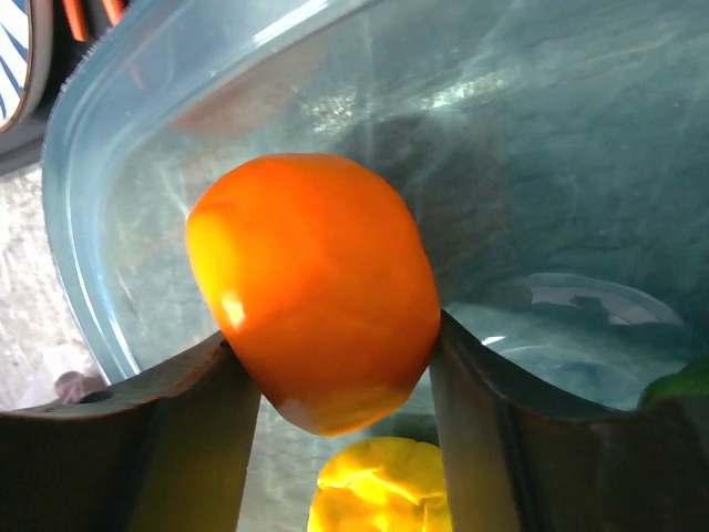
Looking at this photo, what's the depth of the round orange at x=316, y=288?
3.8 inches from the camera.
From the point at x=669, y=125, how far is the round orange at x=316, y=288?
Around 3.8 inches.
What's the camera's distance to the point at x=253, y=348?
Its depth is about 3.9 inches.
how far between the point at x=253, y=348 and the point at x=37, y=47
7.5 inches
What's the z-distance of the point at x=669, y=125 from the camera?
Approximately 4.2 inches.
